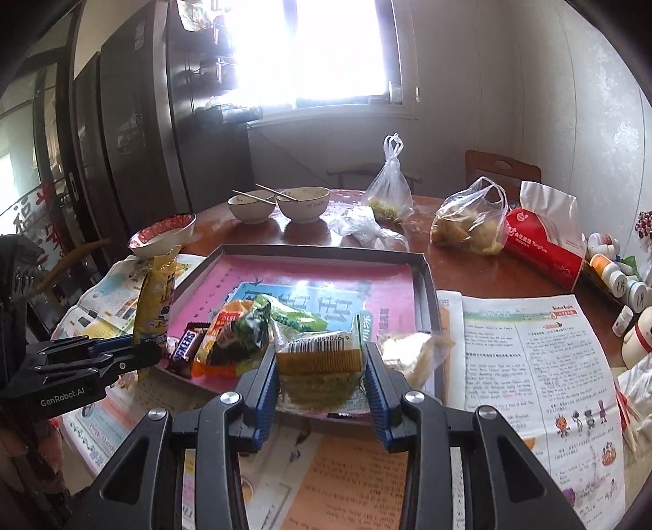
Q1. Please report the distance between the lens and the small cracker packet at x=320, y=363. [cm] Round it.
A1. 10

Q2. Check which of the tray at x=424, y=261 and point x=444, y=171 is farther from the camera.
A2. point x=444, y=171

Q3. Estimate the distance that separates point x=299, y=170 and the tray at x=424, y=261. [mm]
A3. 1204

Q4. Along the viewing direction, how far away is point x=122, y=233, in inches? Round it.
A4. 39

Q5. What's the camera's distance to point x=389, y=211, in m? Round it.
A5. 0.48

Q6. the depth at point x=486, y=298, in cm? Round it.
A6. 29

